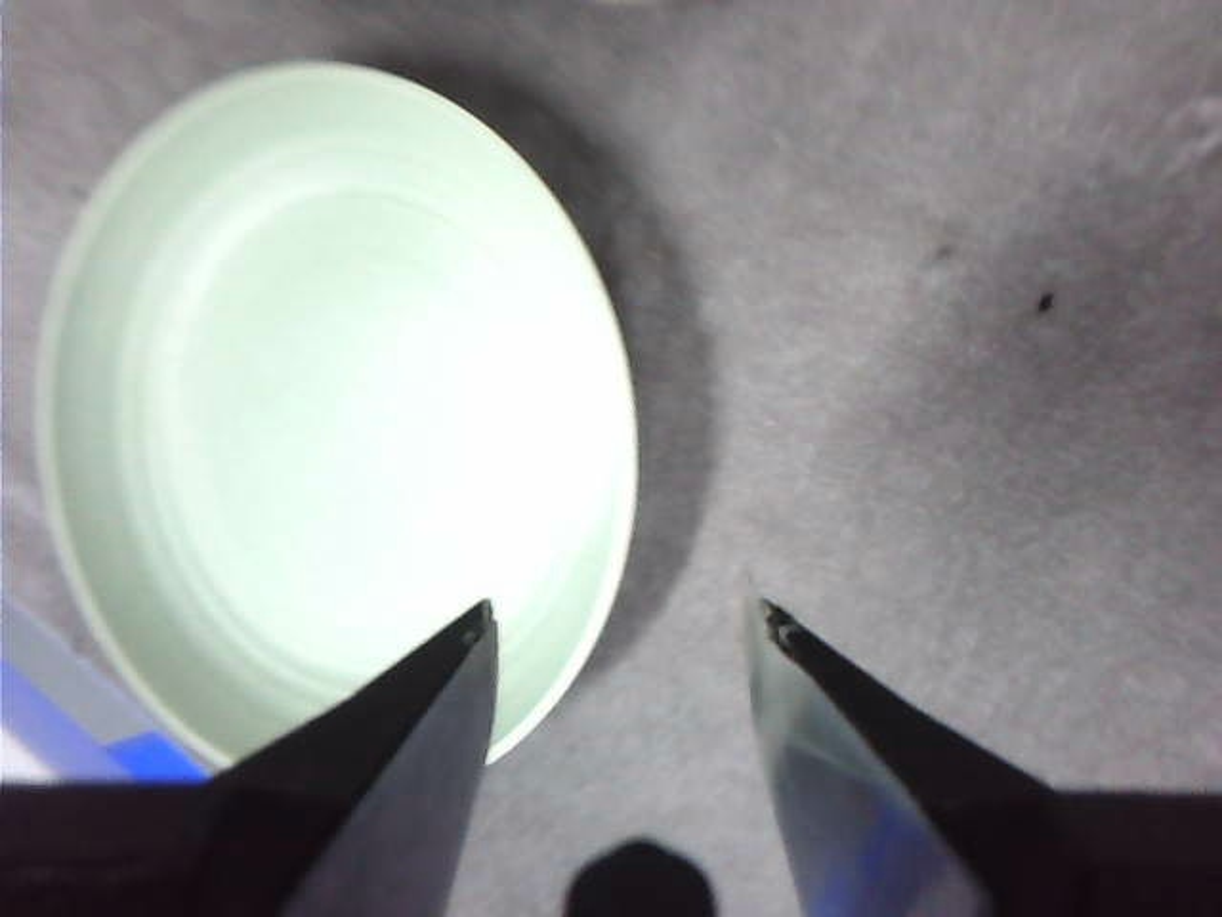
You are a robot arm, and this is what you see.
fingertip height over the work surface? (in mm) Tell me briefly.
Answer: To bring its tips level with the work surface, the hand must descend 86 millimeters.
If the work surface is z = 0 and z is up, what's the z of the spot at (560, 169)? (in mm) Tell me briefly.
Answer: Measured up from the work surface, the spot at (560, 169) is at 0 millimeters.
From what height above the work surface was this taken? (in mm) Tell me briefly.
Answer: The camera is 210 millimeters above the work surface.
